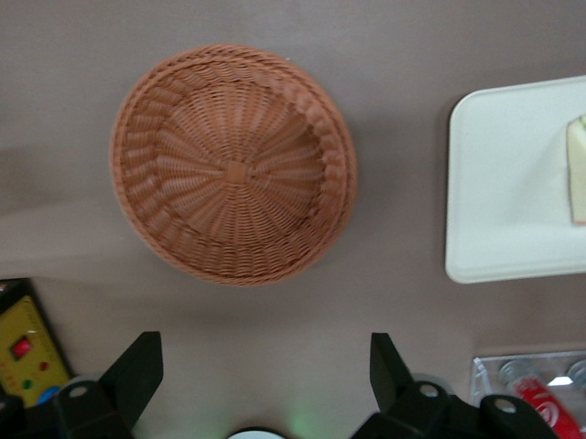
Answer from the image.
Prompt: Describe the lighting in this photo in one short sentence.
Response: The lighting is soft and fairly dim, with gentle shadows on the surface.

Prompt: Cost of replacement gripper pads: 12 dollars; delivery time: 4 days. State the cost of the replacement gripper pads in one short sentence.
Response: The replacement gripper pads cost 12 dollars.

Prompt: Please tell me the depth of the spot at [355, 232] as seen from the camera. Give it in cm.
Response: roughly 50.2 centimetres

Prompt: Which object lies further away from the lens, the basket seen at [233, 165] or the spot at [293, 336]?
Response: the spot at [293, 336]

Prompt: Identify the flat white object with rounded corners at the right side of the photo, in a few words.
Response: A white tray or board

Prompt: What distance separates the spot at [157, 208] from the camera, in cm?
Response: roughly 47.3 centimetres

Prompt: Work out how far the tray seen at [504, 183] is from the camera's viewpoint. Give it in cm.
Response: roughly 46.2 centimetres

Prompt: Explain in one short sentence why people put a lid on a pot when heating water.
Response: A lid traps heat and steam, so the water boils faster.

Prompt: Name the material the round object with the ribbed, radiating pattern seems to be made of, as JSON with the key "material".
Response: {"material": "wicker"}

